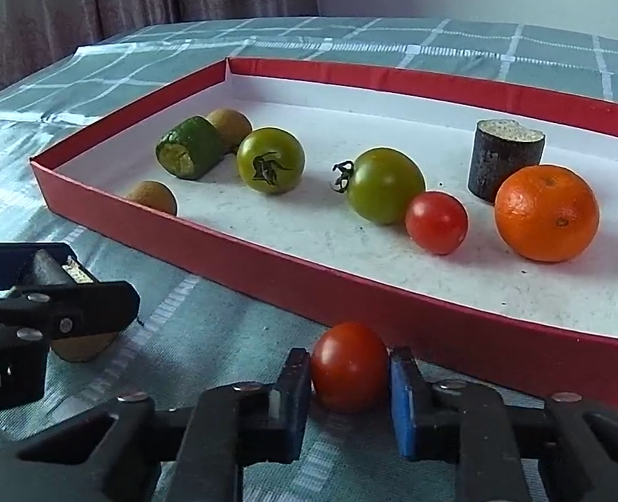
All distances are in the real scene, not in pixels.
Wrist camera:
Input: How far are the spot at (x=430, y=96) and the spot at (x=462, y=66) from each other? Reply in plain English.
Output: Close to 5.4 inches.
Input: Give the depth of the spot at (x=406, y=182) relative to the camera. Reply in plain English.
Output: I'd estimate 8.9 inches.
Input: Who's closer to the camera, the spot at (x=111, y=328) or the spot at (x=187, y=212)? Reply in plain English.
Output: The spot at (x=111, y=328), I think.
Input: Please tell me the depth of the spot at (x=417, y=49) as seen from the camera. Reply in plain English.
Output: Looks like 18.2 inches.
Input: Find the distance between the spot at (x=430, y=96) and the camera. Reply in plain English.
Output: The spot at (x=430, y=96) sits about 12.4 inches away.
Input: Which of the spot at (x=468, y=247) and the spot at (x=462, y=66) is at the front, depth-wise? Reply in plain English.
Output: The spot at (x=468, y=247) sits closer.
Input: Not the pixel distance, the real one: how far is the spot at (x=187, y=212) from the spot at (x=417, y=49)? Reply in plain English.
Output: Around 12.0 inches, point to point.
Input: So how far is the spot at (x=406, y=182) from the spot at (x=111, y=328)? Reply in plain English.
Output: That's roughly 5.4 inches.
